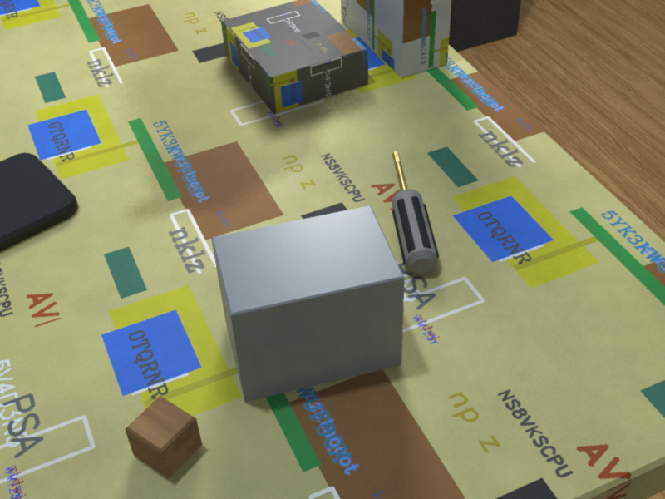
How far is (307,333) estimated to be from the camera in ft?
1.26

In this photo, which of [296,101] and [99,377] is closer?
[99,377]

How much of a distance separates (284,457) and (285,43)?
0.30 meters

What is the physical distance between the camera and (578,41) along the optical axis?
2146 mm

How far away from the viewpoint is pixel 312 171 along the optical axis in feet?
1.73

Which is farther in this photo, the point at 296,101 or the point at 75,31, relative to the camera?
the point at 75,31

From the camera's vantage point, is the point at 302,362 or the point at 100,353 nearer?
the point at 302,362

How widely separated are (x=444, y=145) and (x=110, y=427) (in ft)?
0.86

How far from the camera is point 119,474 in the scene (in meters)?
0.38

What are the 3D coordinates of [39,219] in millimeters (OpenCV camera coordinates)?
(-163, -17, 491)

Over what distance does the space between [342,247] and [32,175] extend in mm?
226

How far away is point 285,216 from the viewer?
0.50 meters

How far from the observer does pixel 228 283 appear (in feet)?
1.24

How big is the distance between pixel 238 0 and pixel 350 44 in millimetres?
148

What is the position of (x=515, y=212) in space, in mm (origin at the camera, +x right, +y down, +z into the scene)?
(102, -21, 494)

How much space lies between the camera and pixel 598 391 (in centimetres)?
40.3

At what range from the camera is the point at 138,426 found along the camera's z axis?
0.37 metres

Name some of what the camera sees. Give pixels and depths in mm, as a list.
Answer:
- block [310, 301]: 371 mm
- screwdriver [413, 226]: 462 mm
